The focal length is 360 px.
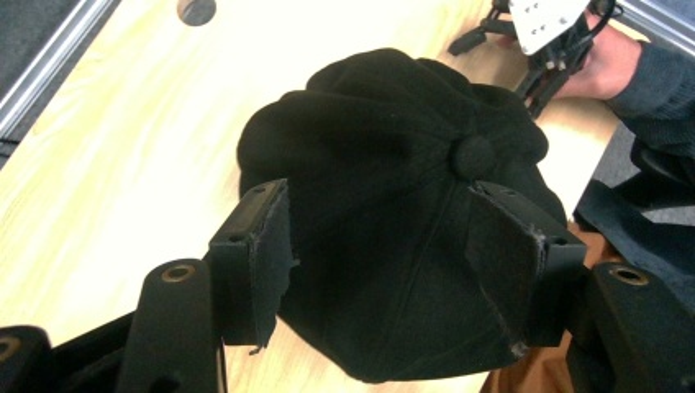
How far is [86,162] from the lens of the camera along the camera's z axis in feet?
1.37

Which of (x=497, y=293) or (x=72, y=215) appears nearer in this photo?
(x=497, y=293)

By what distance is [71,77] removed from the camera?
16.88 inches

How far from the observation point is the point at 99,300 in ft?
1.31

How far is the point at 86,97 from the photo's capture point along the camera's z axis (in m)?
0.43

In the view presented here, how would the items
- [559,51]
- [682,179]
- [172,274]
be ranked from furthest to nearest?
[682,179] > [559,51] > [172,274]

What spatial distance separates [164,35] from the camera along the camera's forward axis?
435 mm

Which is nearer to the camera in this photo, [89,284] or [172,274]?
[172,274]

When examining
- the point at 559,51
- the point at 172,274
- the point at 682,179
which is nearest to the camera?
the point at 172,274

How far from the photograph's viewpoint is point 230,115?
423 mm

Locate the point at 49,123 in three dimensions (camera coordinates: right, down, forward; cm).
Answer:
(-35.7, -8.8, 42.3)

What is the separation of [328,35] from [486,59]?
0.638ft

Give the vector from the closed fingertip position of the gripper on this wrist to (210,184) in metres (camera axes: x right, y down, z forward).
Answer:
(-0.169, -0.022, 0.300)

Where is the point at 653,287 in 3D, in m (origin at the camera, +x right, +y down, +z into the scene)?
(0.055, 0.016, 0.064)

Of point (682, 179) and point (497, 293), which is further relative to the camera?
point (682, 179)

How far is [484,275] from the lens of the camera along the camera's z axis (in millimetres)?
95

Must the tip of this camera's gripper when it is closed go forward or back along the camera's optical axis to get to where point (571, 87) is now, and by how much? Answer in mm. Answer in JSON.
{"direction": "forward", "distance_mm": 253}

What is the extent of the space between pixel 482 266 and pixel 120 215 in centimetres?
43.4

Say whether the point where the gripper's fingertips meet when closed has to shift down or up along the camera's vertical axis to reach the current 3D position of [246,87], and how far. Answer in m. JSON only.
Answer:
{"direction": "up", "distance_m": 0.139}

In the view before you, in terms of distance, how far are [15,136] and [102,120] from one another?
0.63m

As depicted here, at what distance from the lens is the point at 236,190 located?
412mm

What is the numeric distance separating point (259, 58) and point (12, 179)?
12.77 inches

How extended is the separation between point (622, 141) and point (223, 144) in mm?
1206

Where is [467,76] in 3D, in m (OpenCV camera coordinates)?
(0.146, -0.146, 0.430)

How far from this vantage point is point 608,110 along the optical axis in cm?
42.4

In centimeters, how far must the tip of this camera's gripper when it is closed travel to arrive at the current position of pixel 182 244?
35.5
